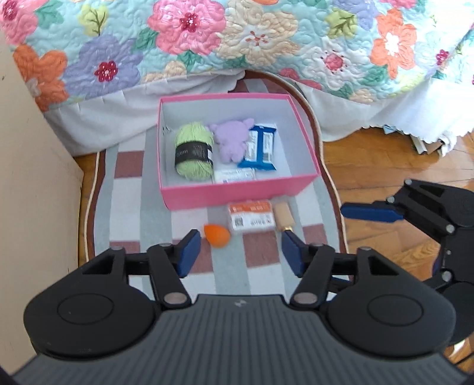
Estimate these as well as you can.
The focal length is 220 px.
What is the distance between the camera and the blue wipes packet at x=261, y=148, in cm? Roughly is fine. I'd say 49 cm.
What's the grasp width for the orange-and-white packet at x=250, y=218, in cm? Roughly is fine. It's about 6 cm across.
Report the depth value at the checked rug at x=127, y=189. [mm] Around 420 mm.
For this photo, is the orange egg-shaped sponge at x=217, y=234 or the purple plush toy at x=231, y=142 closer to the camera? The orange egg-shaped sponge is nearer.
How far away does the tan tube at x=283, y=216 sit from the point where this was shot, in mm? The tan tube at x=283, y=216 sits about 424 mm away.
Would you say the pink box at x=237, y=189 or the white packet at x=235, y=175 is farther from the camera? I think the white packet.
